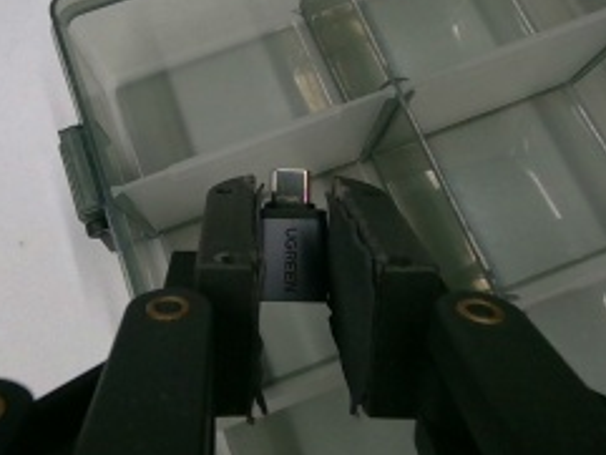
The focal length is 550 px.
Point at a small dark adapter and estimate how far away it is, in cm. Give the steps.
Location: (292, 219)
Edges: (294, 169), (294, 300)
Size in pixels = 300 − 169 = 131 px
Actual size ≈ 2.5 cm
Depth = focal length × actual size ÷ size in pixels = 550 × 2.5 ÷ 131 = 10.5 cm
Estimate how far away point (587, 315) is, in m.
0.137
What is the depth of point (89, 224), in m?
0.123
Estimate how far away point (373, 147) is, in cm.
14.0
